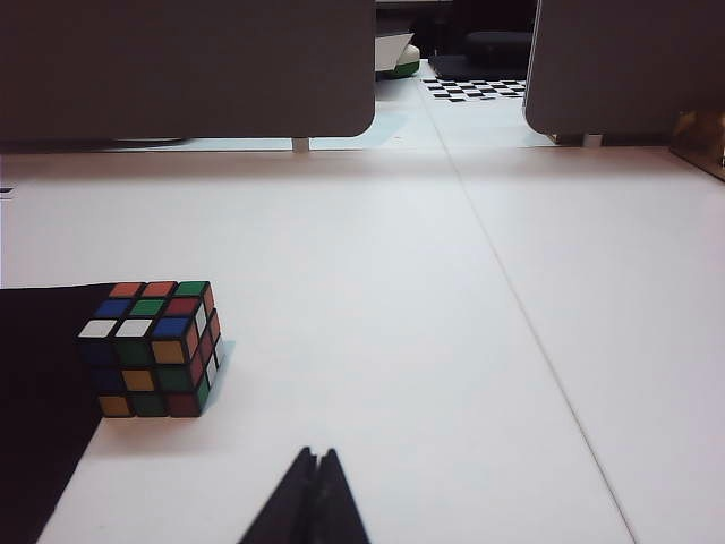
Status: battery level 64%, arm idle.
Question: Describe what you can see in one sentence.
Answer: A scrambled puzzle cube sits at the edge of a black patch on a white table, with dark gripper tips at the bottom, grey panels behind and a black-and-white checkered pattern in the background.

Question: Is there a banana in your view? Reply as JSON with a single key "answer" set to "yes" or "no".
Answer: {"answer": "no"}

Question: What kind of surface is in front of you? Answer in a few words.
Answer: A white tabletop

Question: Along the viewing direction, how far away is the cube located at (156, 349) in meters?
Answer: 0.273 metres

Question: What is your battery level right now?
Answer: My battery level is 64%.

